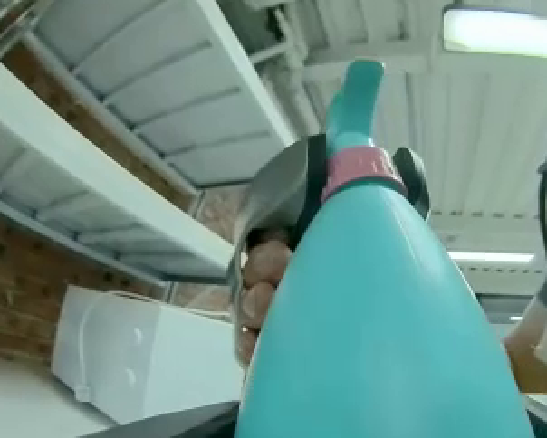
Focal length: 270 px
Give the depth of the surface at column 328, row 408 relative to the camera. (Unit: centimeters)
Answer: 5.8 cm or so.
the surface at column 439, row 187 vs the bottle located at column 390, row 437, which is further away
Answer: That would be the surface at column 439, row 187.
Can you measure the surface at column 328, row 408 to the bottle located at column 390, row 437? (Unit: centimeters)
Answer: Roughly 1.7 cm.
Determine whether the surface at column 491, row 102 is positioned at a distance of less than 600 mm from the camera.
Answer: no
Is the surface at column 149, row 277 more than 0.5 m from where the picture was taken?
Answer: yes
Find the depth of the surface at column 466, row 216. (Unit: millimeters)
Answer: Looks like 2525 mm.
